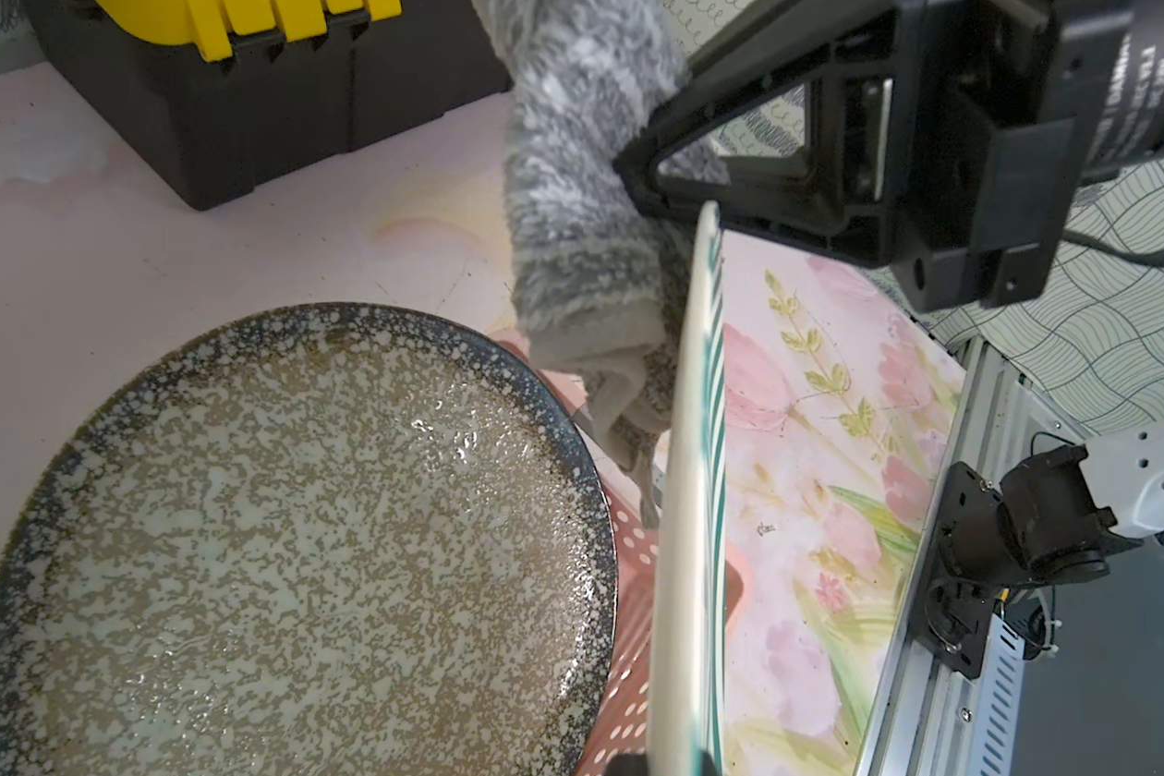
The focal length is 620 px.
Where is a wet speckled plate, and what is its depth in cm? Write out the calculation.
Position in the image: (293, 644)
Opposite edges: (14, 527), (583, 750)
Size in pixels = √((583 - 14)² + (750 - 527)²) = 611 px
Physical size ≈ 26.3 cm
Depth = focal length × physical size / size in pixels = 620 × 26.3 / 611 = 26.7 cm
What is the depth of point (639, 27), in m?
0.15
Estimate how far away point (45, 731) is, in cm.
20.9
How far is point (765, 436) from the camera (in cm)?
52.9
